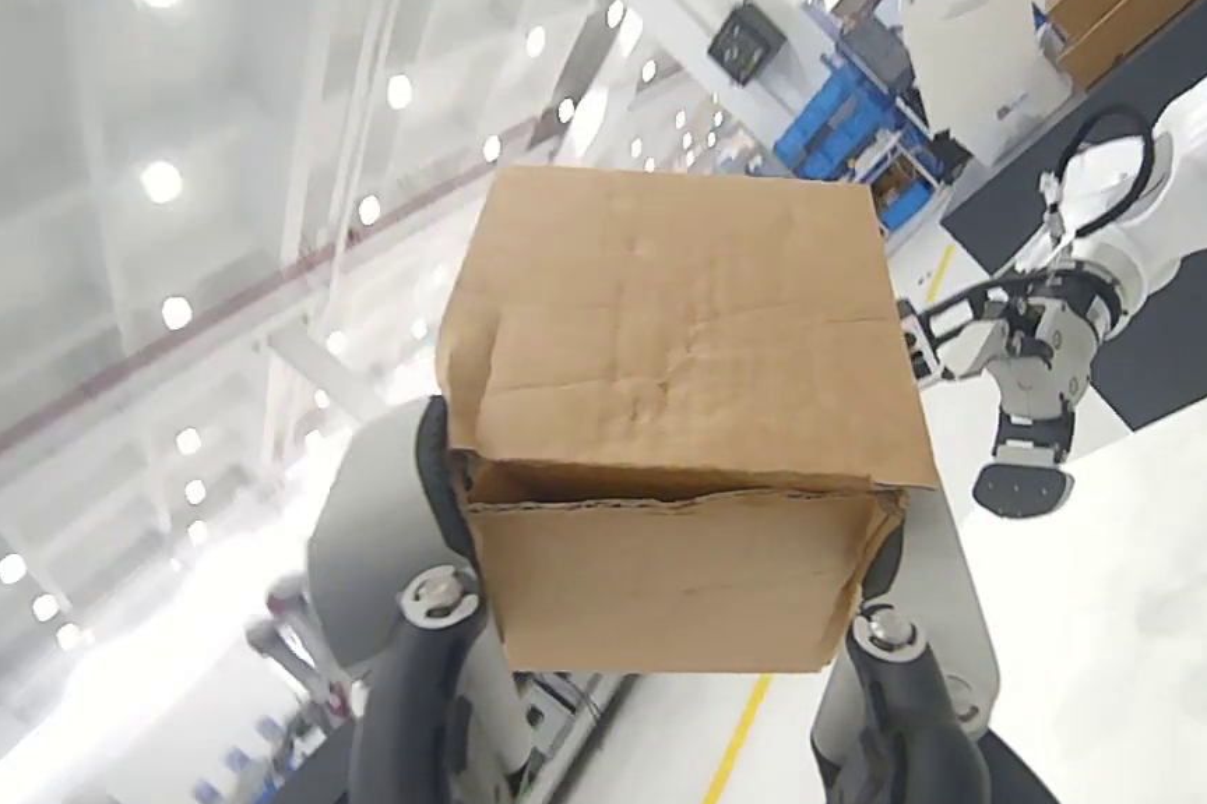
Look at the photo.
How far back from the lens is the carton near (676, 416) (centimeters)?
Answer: 10.2
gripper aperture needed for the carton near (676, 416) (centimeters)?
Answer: 7.3
